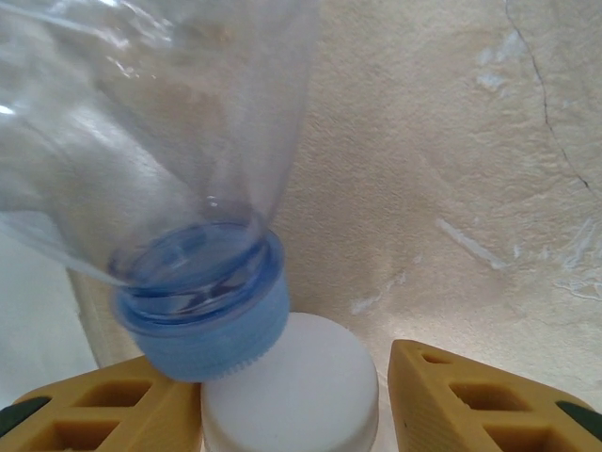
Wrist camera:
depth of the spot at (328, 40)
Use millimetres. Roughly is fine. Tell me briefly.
About 71 millimeters from the camera.
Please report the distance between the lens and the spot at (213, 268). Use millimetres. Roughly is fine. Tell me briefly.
Approximately 72 millimeters.
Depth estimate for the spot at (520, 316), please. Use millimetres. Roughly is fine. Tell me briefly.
About 106 millimeters from the camera.
